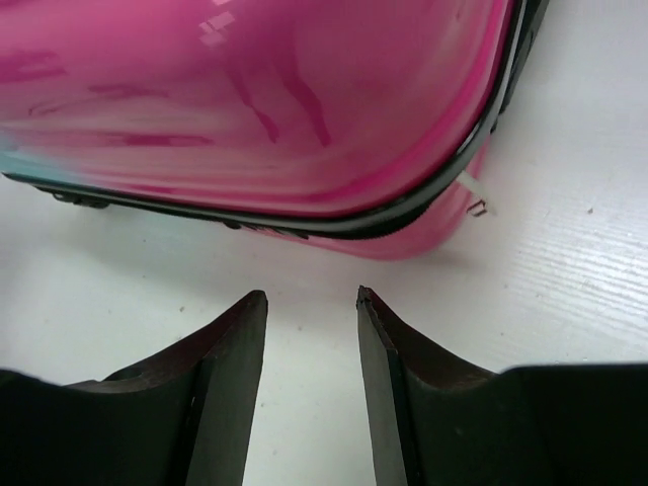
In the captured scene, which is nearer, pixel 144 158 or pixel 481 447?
pixel 481 447

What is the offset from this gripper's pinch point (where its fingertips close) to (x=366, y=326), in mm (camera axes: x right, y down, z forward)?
(17, 5, -30)

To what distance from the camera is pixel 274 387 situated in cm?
29.7

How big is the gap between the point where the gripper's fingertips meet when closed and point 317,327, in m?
0.151

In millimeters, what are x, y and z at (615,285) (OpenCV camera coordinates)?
(157, 21, 215)

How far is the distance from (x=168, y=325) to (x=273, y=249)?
12.9cm

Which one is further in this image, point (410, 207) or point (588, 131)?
point (588, 131)

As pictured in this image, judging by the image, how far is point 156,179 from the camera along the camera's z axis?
19.9cm

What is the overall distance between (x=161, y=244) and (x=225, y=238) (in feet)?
0.283

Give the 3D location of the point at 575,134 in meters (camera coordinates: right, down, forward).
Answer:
(0.155, -0.070, 0.247)

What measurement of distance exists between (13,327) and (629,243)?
63.4 cm

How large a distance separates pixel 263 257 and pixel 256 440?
14.1 cm

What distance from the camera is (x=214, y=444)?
0.078m

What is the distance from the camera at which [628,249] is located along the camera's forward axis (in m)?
0.216

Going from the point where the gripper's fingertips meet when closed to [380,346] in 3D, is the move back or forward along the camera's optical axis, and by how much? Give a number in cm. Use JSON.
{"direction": "back", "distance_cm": 5.9}

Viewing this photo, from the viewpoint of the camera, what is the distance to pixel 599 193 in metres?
0.231

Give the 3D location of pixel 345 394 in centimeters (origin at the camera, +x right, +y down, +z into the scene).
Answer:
(1.3, 10.0, 27.0)

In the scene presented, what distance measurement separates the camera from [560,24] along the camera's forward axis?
27.2 centimetres

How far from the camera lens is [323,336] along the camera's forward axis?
291mm

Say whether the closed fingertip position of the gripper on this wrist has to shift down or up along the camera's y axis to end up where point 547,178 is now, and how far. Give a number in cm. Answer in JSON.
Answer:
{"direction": "up", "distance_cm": 6.1}

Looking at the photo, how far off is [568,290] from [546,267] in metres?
0.017

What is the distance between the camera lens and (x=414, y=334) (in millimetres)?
98

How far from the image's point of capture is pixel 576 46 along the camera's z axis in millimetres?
262

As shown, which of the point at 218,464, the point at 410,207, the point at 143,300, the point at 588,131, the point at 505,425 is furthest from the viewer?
the point at 143,300

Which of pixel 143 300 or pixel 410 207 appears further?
pixel 143 300

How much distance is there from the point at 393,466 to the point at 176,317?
0.330m

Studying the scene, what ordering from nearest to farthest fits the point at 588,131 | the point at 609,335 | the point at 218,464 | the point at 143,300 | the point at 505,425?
the point at 505,425 → the point at 218,464 → the point at 609,335 → the point at 588,131 → the point at 143,300
